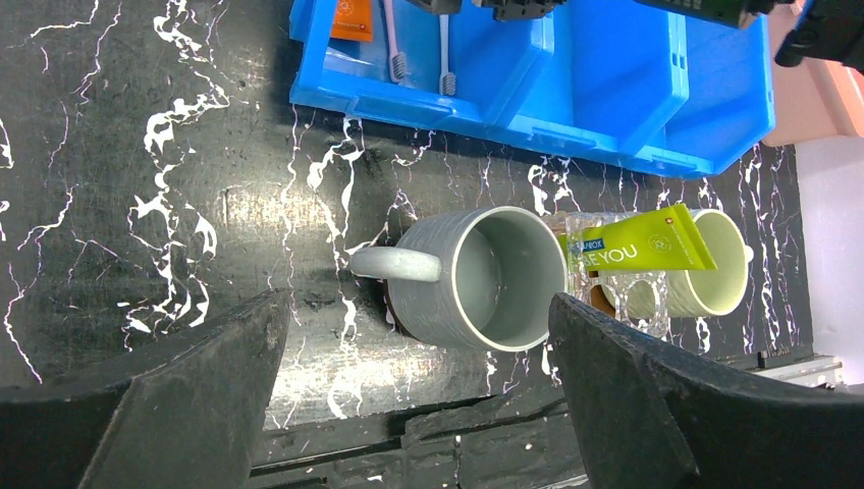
> Let me check the distance from the green tube at <652, 241> to the grey mug at <472, 270>. Use centimeters.
13.5 centimeters.
> width of the grey mug at <472, 270> in centimeters?
8.4 centimeters.
> Which object is longer along its longest side, the green tube at <652, 241> or the grey mug at <472, 270>?
The grey mug.
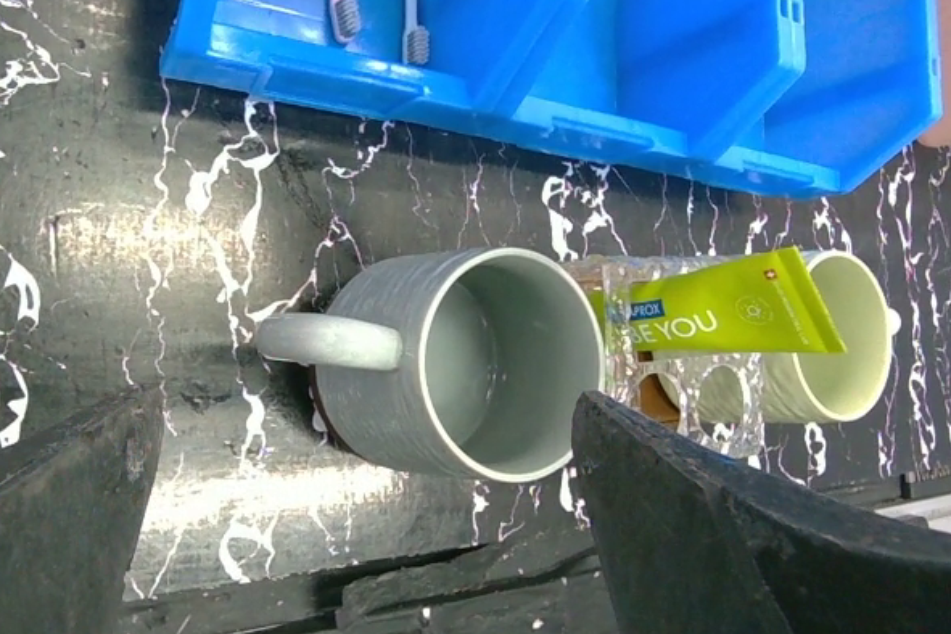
> Let me check the distance from the grey mug at <451, 345> to the green tube at <745, 304>. Use centimeters.
13.5 centimeters.
